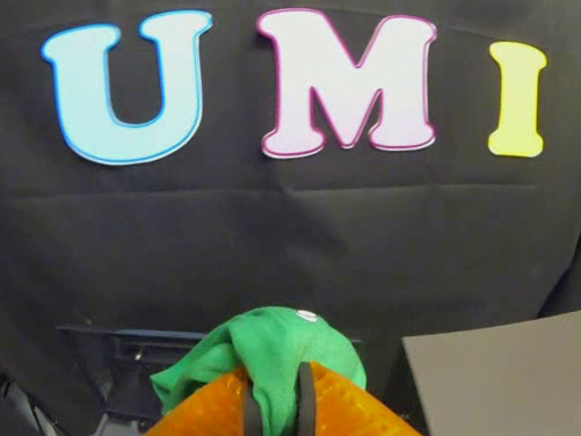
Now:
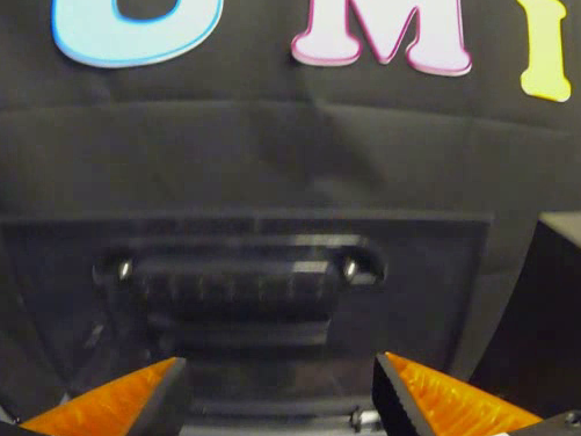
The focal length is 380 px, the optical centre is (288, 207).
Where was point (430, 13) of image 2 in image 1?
[395, 91]
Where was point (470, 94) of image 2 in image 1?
[433, 163]
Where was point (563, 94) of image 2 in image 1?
[533, 150]
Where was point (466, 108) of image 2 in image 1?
[430, 176]
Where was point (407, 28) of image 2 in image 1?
[370, 112]
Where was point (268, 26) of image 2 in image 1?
[243, 117]
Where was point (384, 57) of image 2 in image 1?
[347, 143]
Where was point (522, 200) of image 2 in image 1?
[484, 252]
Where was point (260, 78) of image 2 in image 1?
[238, 170]
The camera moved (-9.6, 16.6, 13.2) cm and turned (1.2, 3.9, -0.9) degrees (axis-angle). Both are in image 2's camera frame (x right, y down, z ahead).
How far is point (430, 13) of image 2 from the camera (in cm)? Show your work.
In image 1: (395, 91)
Lens distortion: too large to triangulate
Depth by eye ~ 57.1 cm
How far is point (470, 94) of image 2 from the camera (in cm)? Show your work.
In image 1: (433, 163)
Lens distortion: too large to triangulate
Depth by eye ~ 63.4 cm
